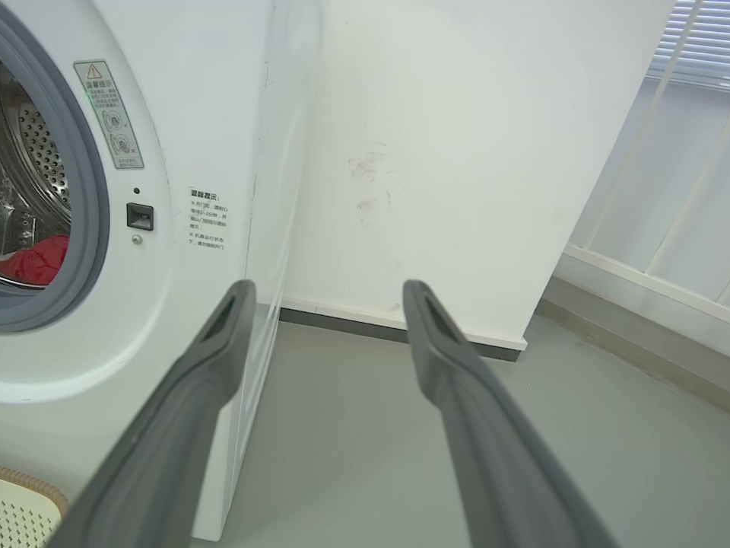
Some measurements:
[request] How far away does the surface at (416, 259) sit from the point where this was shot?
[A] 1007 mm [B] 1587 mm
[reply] A
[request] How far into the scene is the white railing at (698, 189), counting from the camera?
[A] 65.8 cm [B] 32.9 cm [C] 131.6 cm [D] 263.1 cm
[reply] C
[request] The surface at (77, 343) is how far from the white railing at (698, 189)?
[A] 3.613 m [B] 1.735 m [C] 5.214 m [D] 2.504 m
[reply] B
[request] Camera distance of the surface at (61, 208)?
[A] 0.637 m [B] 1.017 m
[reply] A
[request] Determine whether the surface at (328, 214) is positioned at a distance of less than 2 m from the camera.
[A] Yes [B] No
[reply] A
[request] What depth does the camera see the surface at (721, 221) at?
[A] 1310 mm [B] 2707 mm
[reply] A
